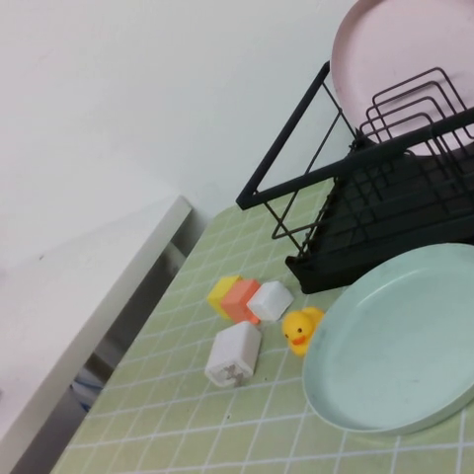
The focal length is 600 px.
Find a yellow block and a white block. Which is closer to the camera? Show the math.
Yellow block: pixel (222, 286), depth: about 67.3 cm
White block: pixel (231, 362), depth: about 57.3 cm
Depths: 57.3 < 67.3
Closer to the camera: white block
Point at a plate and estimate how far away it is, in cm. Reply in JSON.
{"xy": [416, 338], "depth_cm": 48.2}
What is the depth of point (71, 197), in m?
1.12
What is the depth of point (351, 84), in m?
0.66
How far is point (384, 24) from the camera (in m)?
0.61
